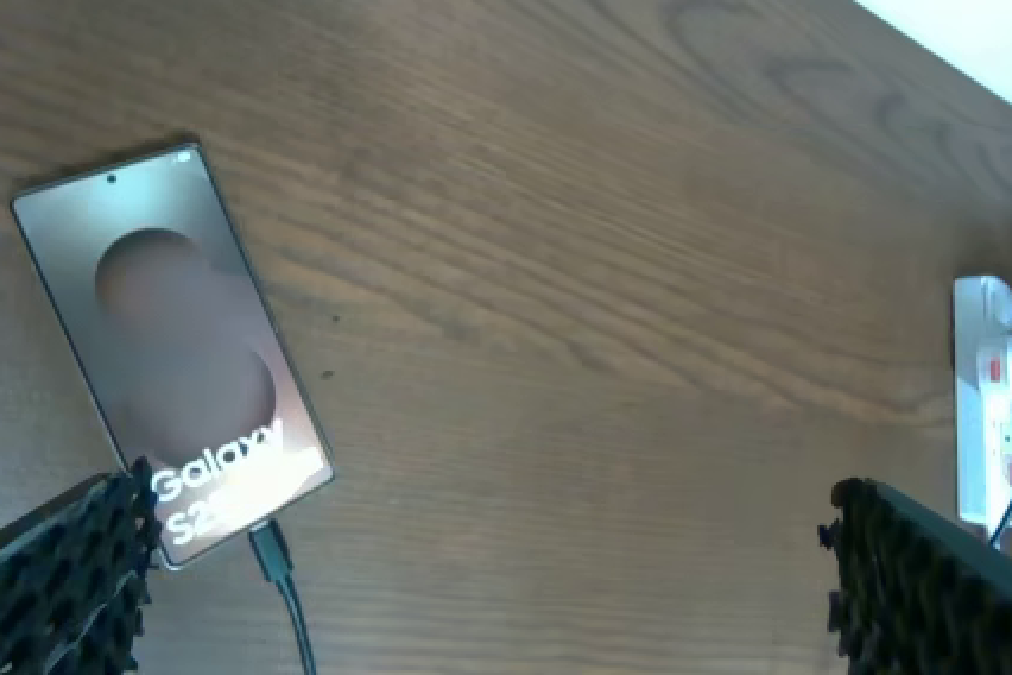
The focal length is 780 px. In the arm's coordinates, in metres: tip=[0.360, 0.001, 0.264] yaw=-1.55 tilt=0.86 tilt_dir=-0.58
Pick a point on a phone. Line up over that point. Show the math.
Phone: pixel (138, 257)
Where the gripper would land: (150, 443)
Error right in the picture ≈ -0.012 m
Error up in the picture ≈ 0.074 m
Picture right, in the arm's axes = (cos(yaw), sin(yaw)) = (cos(-1.55), sin(-1.55)) = (0.021, -1.000)
Picture up, in the arm's axes = (-sin(yaw), cos(yaw)) = (1.000, 0.021)
Move = error right · picture right + error up · picture up = -0.012 · (0.021, -1.000) + 0.074 · (1.000, 0.021) = (0.074, 0.014) m
New position = tip + move = (0.360, 0.001) + (0.074, 0.014) = (0.434, 0.015) m
Distance to move = √(0.074² + 0.014²) = 0.075 m
Lined up to begin with (within 0.02 m)? 0.075 ≥ 0.02, so no
